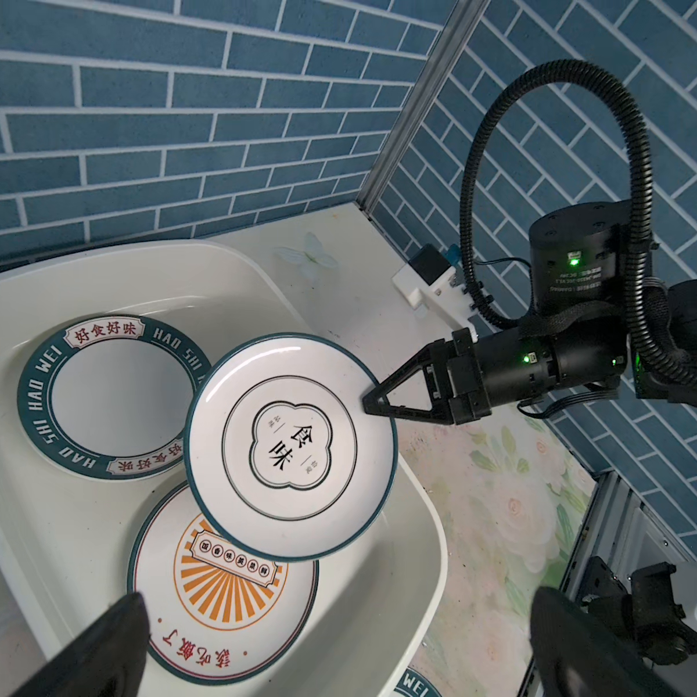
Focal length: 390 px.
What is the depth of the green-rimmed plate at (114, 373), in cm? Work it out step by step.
Real size ≈ 17.1 cm
Opposite edges: (84, 475), (131, 315)
Size in the image = sqrt((131 - 84)^2 + (475 - 315)^2) = 167 px
Distance from the camera = focal length * real size / size in the image = 390 * 17.1 / 167 = 39.9 cm
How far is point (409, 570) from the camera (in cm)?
42.8
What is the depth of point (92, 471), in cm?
35.7
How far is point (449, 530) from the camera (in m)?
0.536
